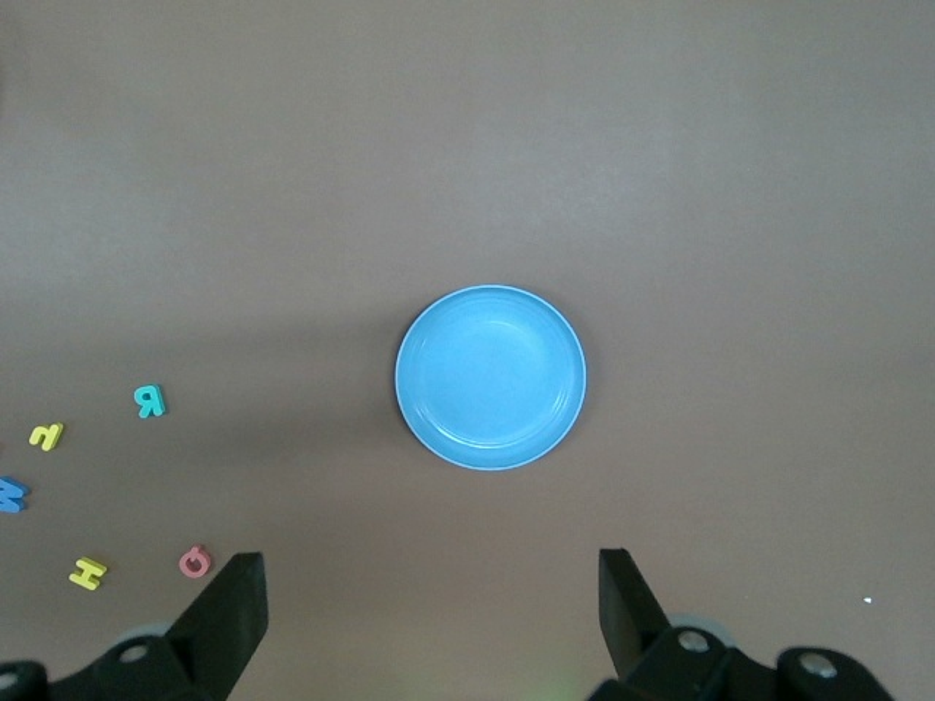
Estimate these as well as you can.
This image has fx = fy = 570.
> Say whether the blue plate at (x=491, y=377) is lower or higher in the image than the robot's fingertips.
higher
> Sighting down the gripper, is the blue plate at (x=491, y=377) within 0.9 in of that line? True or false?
false
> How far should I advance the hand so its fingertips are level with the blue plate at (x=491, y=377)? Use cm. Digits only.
44.0
